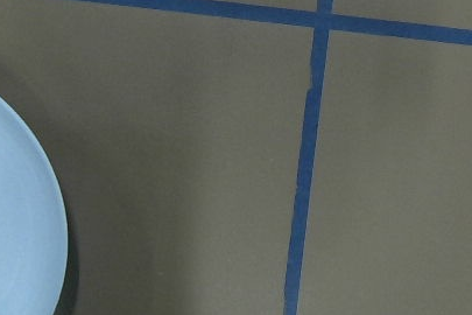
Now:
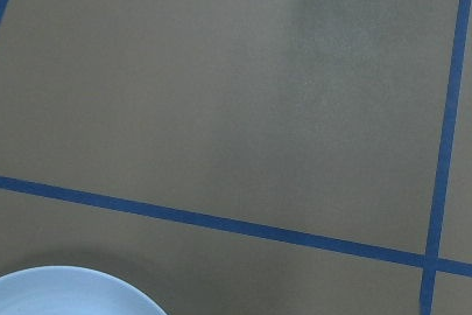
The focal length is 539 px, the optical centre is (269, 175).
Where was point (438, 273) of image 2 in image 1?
[332, 32]
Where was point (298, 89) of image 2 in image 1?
out of view
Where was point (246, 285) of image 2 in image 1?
[105, 63]
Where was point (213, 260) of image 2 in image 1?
[62, 37]
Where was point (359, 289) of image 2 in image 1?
[240, 59]
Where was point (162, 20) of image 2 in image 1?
out of view
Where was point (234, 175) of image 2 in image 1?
out of view
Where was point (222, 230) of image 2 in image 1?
out of view
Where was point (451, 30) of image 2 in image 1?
out of view
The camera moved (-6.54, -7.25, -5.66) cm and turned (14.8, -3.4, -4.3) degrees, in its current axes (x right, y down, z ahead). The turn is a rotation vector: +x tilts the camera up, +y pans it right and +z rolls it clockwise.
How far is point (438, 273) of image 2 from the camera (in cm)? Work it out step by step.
Same point in image 1: (332, 32)
Lens distortion: small
Corrected for the turn = (332, 32) rotated by (-14.8, 3.4, 4.3) degrees = (367, 180)
Shift in y = 180 - 273 = -93 px
Pixels from centre = 180 - 175 = 5 px
Depth = (focal length * move down - pixels from centre * move ahead) / shift = (539 * (-7.25) - 5 * (-5.66)) / (-93) = (-3907.75 - (-28.3)) / (-93) = -3879.45 / (-93) = 41.7 cm
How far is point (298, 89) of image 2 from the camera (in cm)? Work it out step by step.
Same point in image 1: out of view, so can't triangulate
Depth by eye: about 45.5 cm
